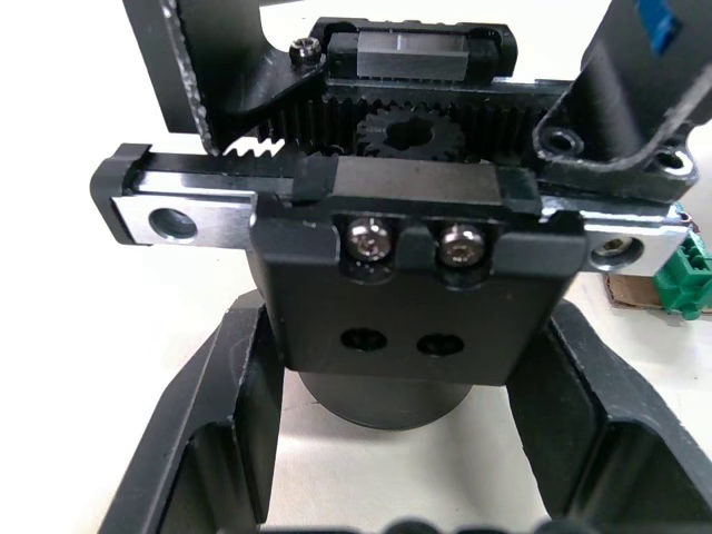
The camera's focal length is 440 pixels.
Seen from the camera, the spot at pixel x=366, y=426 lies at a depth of 9.9 centimetres.
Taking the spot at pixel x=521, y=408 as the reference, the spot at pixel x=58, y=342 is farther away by 3.3 centimetres.
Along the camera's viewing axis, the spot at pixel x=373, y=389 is 8.0 centimetres out.
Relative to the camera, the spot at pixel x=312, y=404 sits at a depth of 10.3 centimetres.
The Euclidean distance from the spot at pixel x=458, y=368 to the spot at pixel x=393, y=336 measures 1.2 centimetres.
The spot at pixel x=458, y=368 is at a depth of 6.5 centimetres.
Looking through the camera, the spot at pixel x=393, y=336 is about 6.2 centimetres away.
